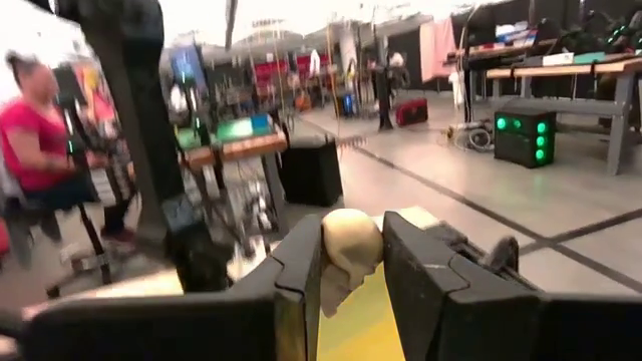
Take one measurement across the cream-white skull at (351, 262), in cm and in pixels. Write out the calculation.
Physical size ≈ 1.5 cm
Edges: (328, 262), (377, 263)
Size in pixels = √((377 − 328)² + (263 − 262)²) = 49 px
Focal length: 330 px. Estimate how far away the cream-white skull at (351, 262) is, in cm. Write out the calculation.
Distance from the camera = focal length × physical size ÷ size in pixels = 330 × 1.5 ÷ 49 = 10.1 cm
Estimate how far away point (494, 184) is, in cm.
273.8
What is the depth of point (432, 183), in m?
2.942
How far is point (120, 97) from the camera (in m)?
0.330
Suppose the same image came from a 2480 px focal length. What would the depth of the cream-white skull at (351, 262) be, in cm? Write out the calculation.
Distance from the camera = focal length × physical size ÷ size in pixels = 2480 × 1.5 ÷ 49 = 75.9 cm
